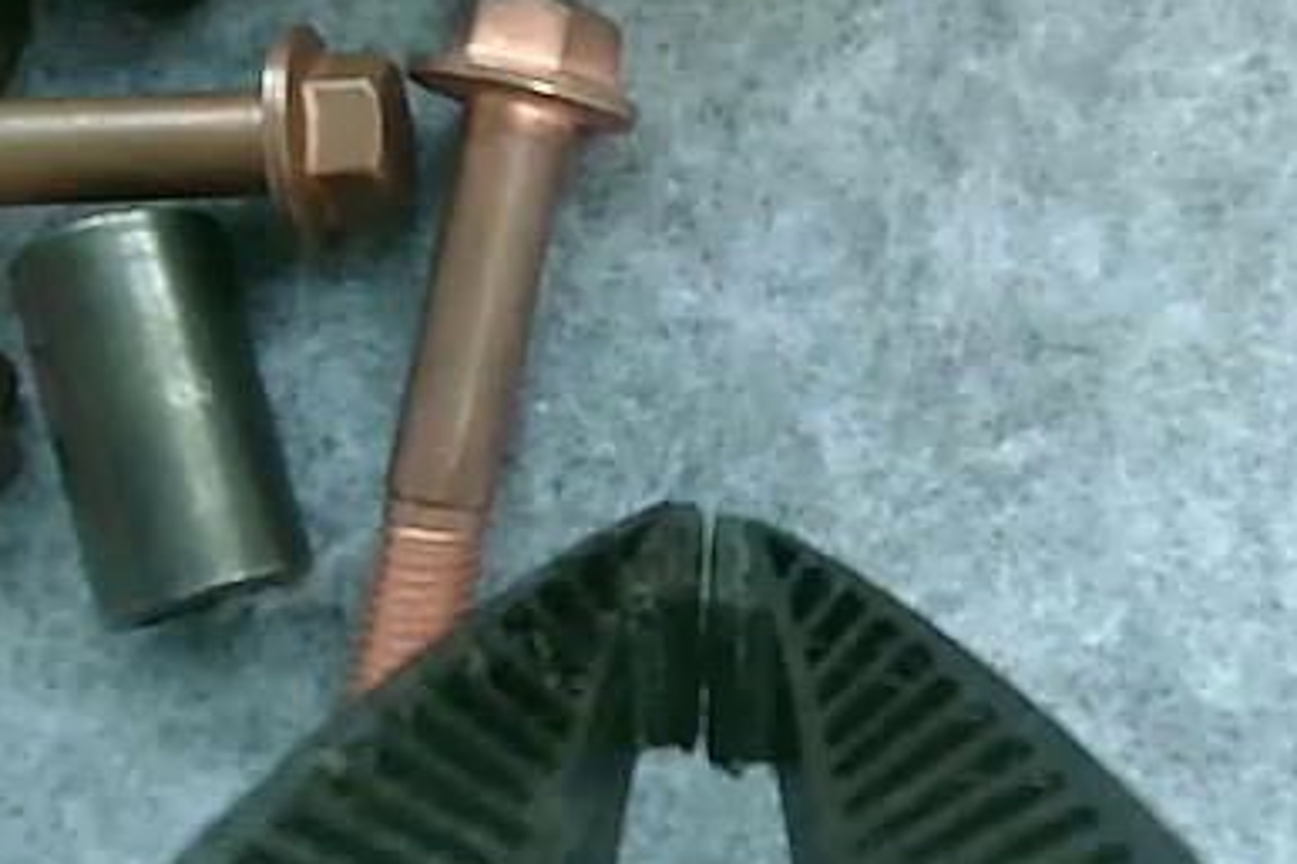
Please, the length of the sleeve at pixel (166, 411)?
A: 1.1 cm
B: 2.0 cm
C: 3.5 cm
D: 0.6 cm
C
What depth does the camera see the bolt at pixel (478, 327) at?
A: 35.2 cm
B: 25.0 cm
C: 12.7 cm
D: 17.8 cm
C
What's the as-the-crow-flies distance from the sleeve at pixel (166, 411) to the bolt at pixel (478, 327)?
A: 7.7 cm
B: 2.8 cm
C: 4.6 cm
B
